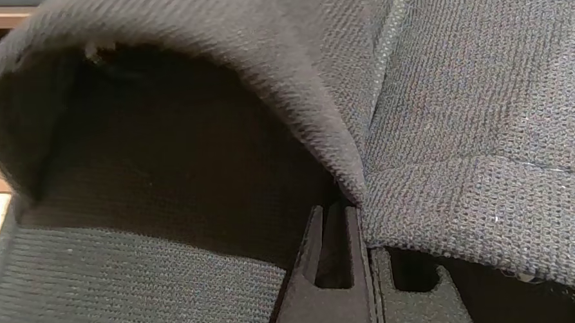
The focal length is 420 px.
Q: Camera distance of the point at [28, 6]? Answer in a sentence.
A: The camera is 62.8 cm from the point at [28, 6].
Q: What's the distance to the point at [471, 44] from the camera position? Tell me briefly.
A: About 13.0 cm.
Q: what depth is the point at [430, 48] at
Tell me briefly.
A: Depth: 13.5 cm.
